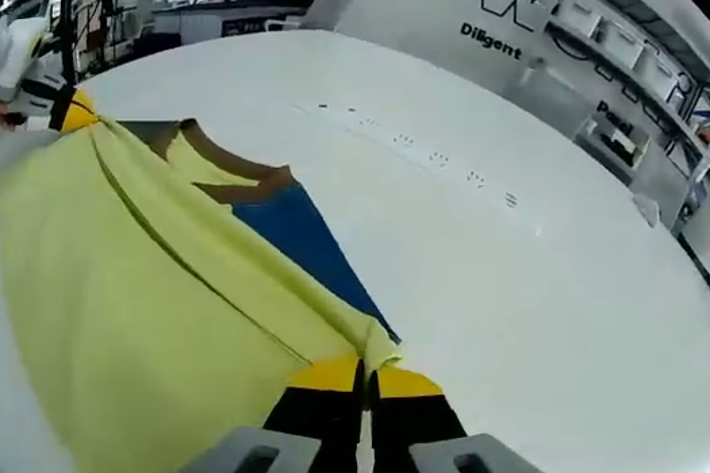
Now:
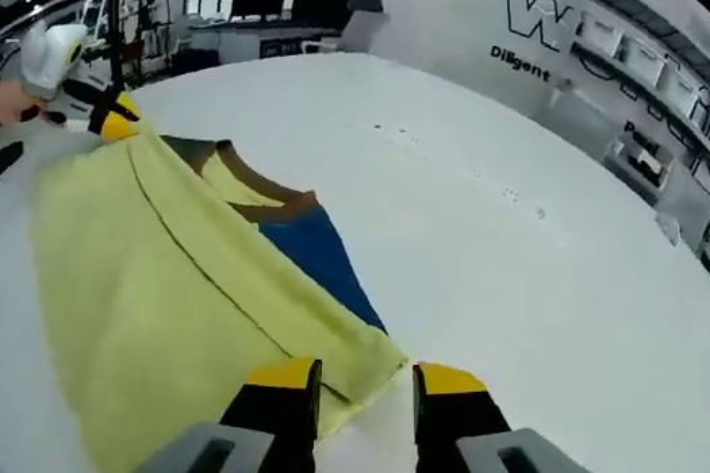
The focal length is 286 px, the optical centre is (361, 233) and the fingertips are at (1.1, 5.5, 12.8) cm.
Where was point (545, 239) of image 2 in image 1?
[517, 226]
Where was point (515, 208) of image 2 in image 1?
[483, 195]
